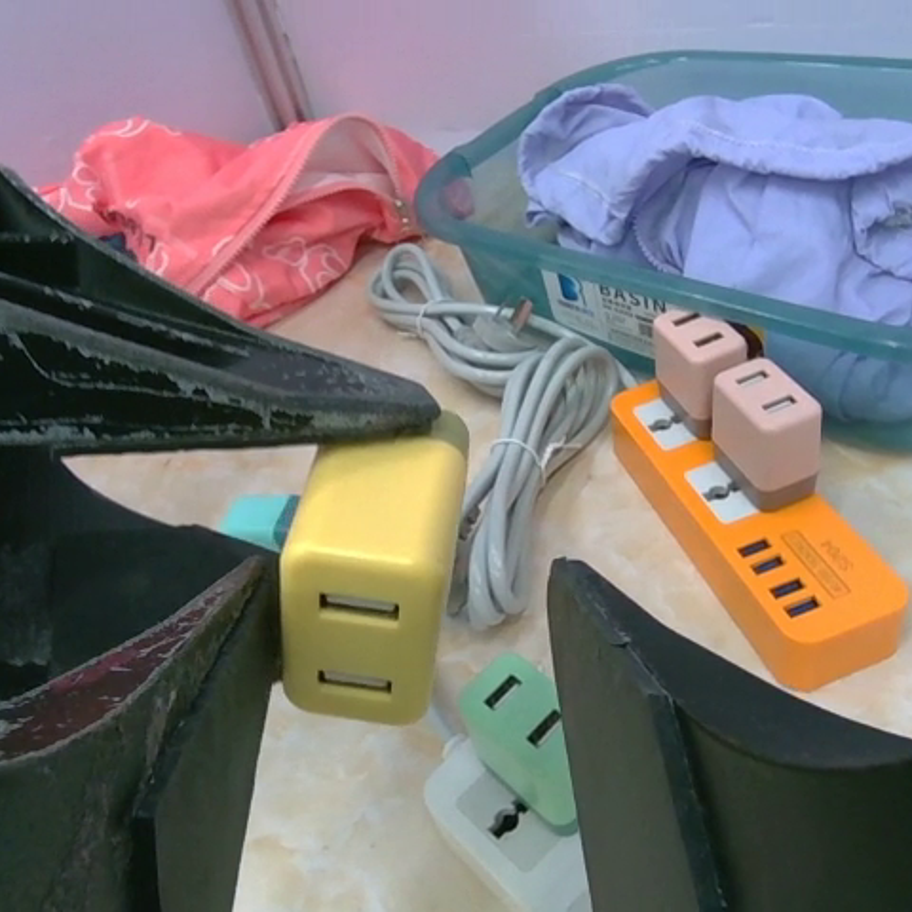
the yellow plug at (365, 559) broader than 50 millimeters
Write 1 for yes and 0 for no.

0

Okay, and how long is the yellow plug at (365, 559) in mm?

That's around 46 millimeters.

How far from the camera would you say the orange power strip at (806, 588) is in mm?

The orange power strip at (806, 588) sits about 299 millimeters away.

